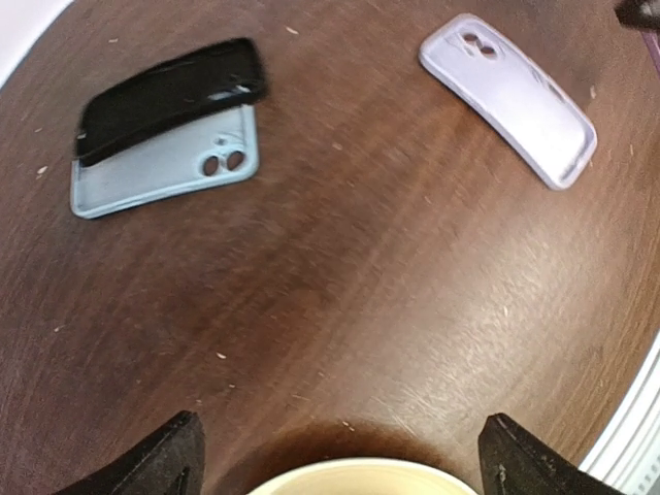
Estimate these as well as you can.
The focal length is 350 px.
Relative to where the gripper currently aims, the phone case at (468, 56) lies 10.1 cm right and 13.8 cm up.
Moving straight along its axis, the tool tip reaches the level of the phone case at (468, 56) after 21.8 cm.
